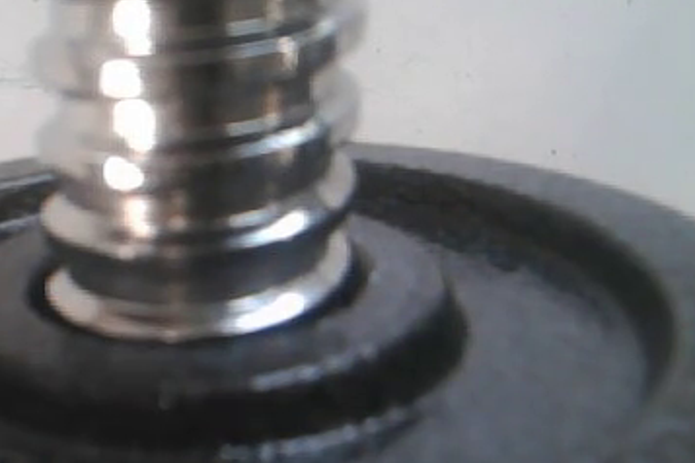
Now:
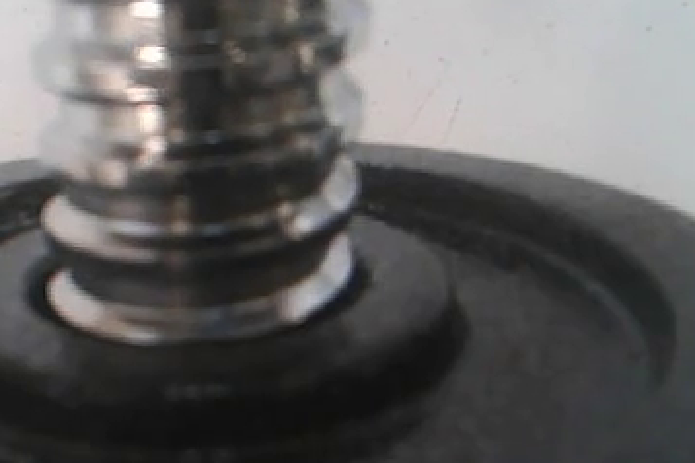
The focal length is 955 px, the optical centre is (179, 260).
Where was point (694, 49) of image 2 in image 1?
out of view
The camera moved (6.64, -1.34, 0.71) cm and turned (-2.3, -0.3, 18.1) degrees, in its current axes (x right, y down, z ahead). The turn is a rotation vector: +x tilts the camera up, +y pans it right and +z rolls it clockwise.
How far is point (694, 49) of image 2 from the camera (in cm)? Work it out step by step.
Same point in image 1: out of view, so can't triangulate
Depth by eye ≈ 18.4 cm
